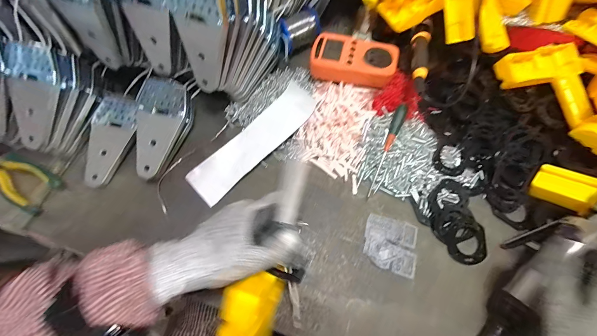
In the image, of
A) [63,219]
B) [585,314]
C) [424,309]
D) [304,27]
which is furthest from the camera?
[304,27]

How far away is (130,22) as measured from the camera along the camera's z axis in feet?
1.14

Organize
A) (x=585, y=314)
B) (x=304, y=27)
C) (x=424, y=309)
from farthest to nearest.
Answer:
(x=304, y=27)
(x=424, y=309)
(x=585, y=314)

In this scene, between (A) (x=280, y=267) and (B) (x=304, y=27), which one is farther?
(B) (x=304, y=27)

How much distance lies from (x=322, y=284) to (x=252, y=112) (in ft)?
0.91

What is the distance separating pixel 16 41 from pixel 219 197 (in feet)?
1.09

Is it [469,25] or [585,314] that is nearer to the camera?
[585,314]

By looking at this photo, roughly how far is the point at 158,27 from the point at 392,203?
386 millimetres

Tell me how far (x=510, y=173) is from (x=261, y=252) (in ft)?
1.20

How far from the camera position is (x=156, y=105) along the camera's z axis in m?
0.39

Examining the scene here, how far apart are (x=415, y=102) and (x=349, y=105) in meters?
0.10

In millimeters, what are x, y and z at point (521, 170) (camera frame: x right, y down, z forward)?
(313, 3, 382)

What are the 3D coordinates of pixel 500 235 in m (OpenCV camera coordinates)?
(0.275, 0.092, 0.372)

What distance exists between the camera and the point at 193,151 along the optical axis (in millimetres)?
417

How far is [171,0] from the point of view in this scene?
0.30 metres

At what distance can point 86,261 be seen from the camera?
245 millimetres

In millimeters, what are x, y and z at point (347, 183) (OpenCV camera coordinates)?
(72, 23, 402)

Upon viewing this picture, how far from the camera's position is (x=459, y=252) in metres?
0.36

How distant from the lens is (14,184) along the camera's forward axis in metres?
0.40

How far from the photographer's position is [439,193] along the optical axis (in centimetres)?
38.5

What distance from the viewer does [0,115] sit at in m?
0.37

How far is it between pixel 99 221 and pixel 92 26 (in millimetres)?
253

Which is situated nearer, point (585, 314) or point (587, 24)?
point (585, 314)
